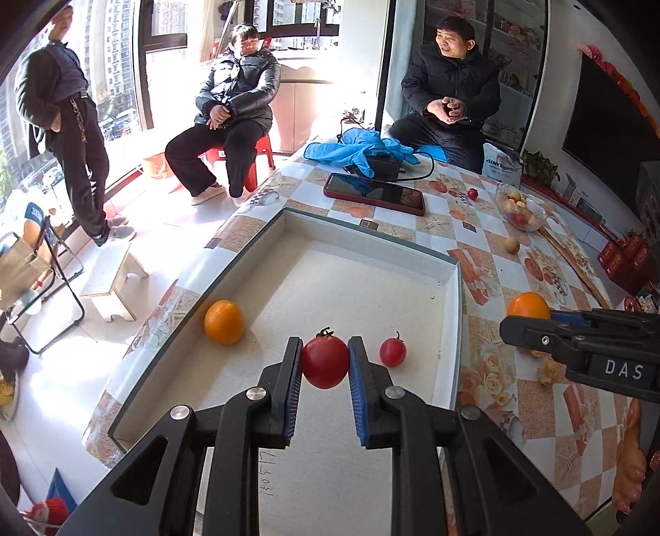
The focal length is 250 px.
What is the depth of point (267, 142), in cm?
147.4
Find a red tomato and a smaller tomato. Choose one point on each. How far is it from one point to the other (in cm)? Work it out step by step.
Red tomato: at (325, 362), depth ≈ 10.7 cm
Smaller tomato: at (393, 351), depth ≈ 18.9 cm
Offset across the image ≈ 5.7 cm
Depth offset = 18.9 - 10.7 = 8.2 cm
Distance = √(offset across the image² + depth offset²) = √(5.7² + 8.2²) = 10.0 cm
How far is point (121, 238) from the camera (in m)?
1.054
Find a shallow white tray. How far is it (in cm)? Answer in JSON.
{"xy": [453, 330], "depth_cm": 19.8}
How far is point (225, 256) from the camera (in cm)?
26.4
